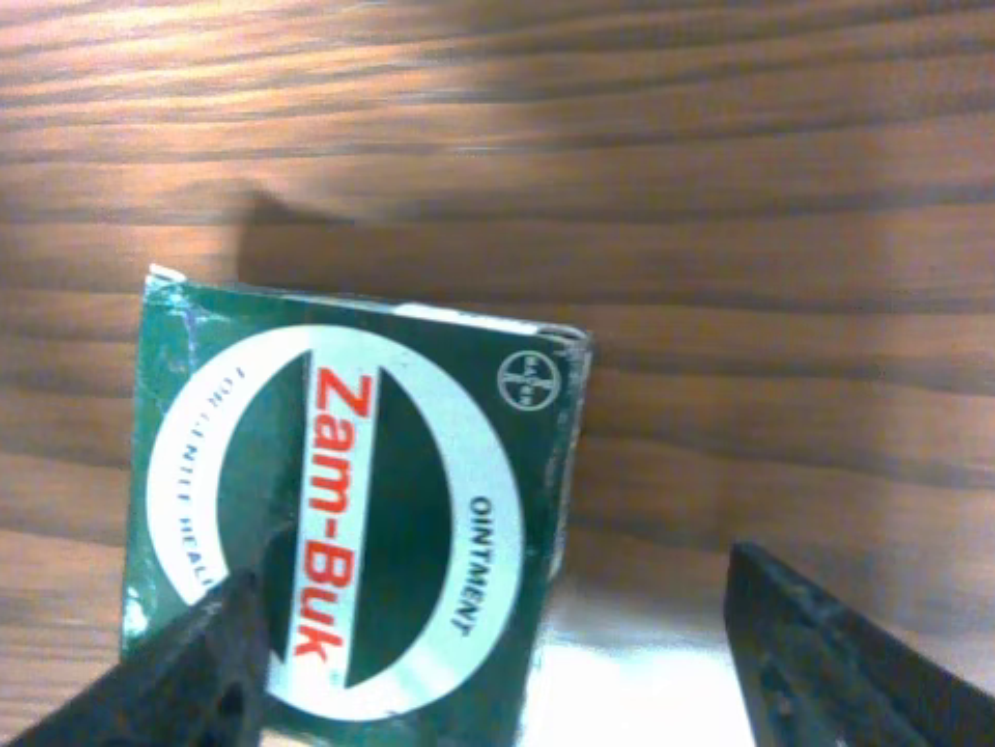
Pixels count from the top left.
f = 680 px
Robot, how far are your fingertips from the teal packet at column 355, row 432 in centimetres? Roughly 3.3 centimetres
